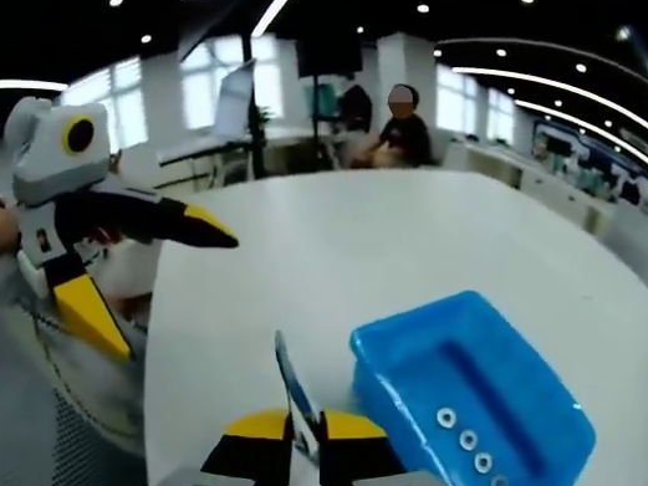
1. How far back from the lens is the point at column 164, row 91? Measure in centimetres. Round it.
roughly 281 centimeters
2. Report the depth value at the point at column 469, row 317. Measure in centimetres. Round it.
roughly 19 centimeters
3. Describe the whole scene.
A white table fills the middle of a bright room with large windows and ceiling lights, and a blue plastic bin holding a few small ring-shaped parts sits on it. Black and yellow gripper jaws hold a thin, shiny item at the bottom, while another white, black and yellow gripper is at the left. A person sits in the background near desks and other furniture.
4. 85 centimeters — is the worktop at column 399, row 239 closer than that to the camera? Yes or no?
yes
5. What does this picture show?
It shows a gripper with black and yellow jaws holding a thin metallic object over a white table, next to a blue bin with small silver rings in it.
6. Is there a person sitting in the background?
Yes, a person in a dark top is sitting beyond the far side of the table.
